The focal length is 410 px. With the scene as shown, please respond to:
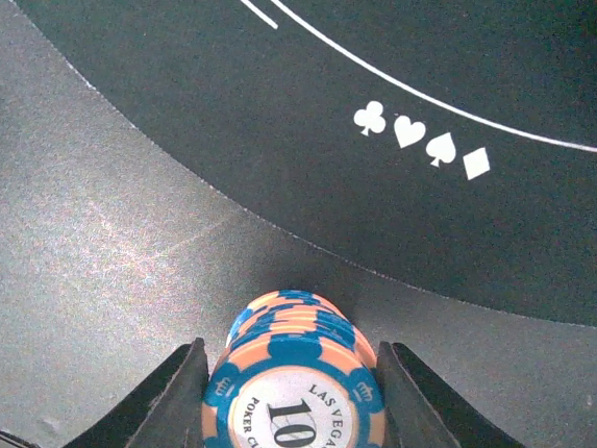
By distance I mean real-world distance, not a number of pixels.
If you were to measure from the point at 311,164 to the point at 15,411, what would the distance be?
12.7cm

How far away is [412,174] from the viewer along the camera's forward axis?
0.12 m

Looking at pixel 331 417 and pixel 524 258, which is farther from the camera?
pixel 524 258

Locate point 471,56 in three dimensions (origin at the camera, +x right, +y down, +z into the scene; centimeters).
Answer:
(4.7, -4.5, 11.2)

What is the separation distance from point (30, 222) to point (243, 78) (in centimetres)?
7.8

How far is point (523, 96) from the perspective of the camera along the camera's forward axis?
4.49 inches

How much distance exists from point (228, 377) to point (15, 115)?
99 millimetres

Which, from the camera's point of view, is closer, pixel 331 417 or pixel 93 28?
pixel 331 417

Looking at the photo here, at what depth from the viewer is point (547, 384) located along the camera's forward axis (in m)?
0.13

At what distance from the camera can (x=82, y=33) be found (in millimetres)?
109

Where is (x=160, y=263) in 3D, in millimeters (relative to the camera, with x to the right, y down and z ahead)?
(-42, 12, 122)

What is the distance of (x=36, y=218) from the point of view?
0.12 m

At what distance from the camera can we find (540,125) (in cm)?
11.5

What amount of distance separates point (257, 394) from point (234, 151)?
6.6cm

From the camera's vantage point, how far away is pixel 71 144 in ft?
0.38

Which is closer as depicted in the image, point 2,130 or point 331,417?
point 331,417

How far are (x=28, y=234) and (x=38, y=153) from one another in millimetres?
25

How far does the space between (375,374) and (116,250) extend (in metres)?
0.09

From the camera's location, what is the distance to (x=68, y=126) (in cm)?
11.5

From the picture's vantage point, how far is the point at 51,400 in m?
0.13

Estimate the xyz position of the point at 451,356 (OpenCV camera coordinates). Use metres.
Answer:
(0.048, 0.041, 0.129)
